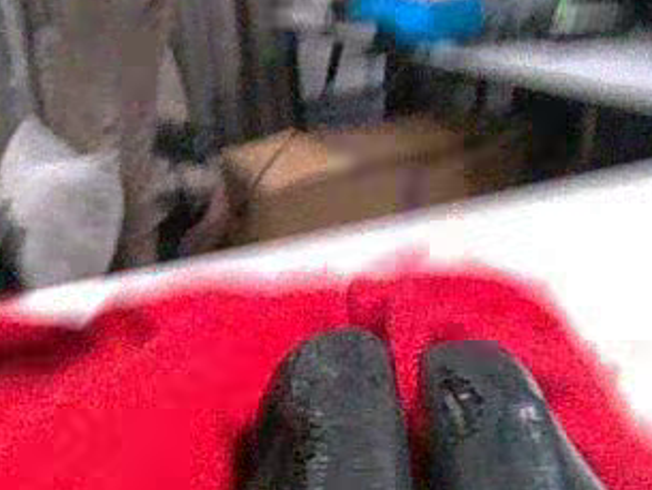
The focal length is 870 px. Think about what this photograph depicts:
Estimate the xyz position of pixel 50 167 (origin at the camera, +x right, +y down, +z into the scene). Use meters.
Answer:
(-0.375, -0.102, 1.191)

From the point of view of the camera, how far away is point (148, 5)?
117.1 centimetres

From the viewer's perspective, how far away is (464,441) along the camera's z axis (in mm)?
71

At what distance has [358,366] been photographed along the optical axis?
0.081 metres

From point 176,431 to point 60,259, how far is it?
1.085m

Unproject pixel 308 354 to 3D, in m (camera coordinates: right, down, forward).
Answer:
(-0.002, 0.011, 0.084)

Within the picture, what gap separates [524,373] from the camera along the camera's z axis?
83 millimetres

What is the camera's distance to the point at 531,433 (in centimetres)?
7.0

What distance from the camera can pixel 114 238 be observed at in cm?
116.5

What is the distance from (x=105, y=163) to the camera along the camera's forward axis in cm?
117.4

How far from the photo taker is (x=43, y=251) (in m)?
1.121

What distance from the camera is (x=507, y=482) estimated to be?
0.065 meters

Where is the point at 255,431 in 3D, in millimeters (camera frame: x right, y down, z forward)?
(-7, 18, 80)
